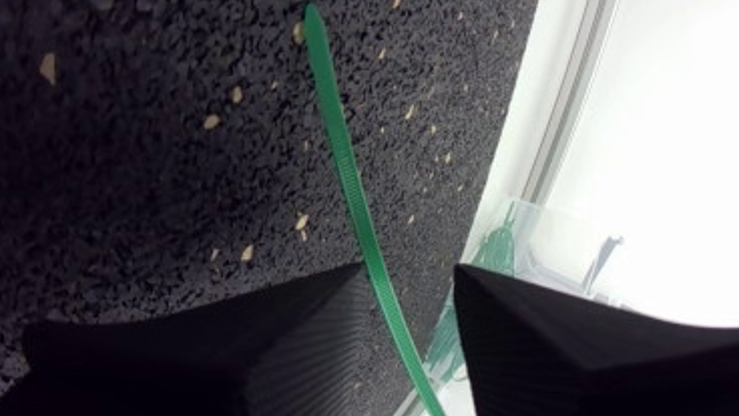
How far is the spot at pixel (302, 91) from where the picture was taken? 10.2 centimetres
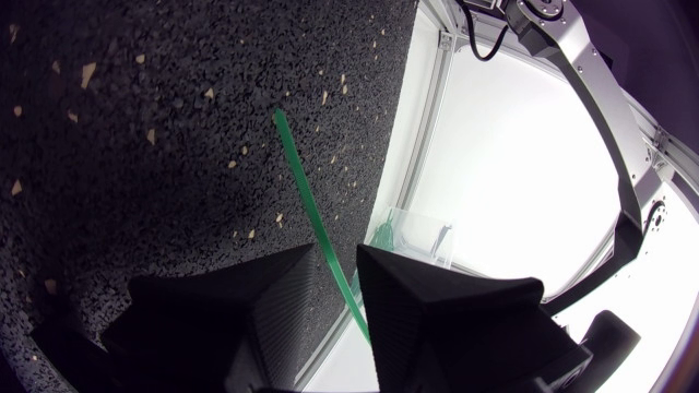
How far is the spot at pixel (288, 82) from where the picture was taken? 9.7 centimetres
